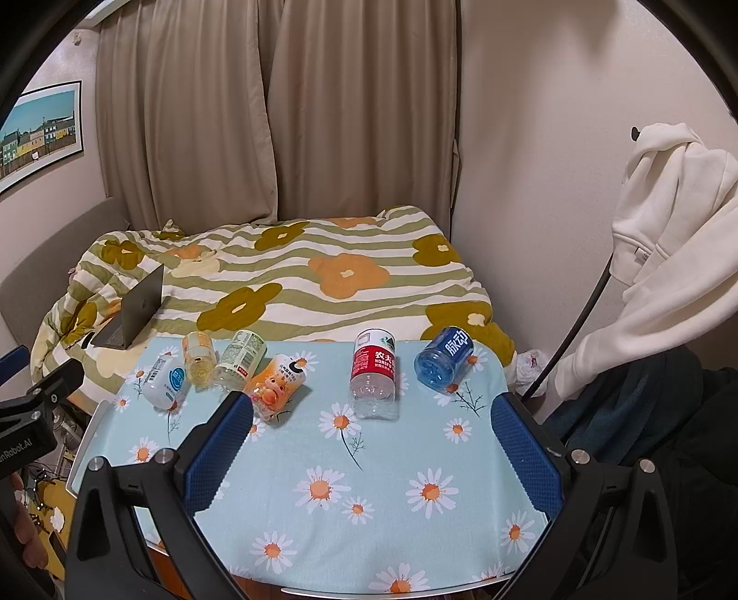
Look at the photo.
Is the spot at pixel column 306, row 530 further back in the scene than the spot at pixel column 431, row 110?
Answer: No
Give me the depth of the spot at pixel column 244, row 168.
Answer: About 127.8 centimetres
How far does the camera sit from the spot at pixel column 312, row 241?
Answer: About 116.0 centimetres
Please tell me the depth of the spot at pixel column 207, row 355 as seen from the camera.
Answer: About 40.2 centimetres
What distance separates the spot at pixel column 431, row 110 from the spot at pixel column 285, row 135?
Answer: About 77.9 centimetres
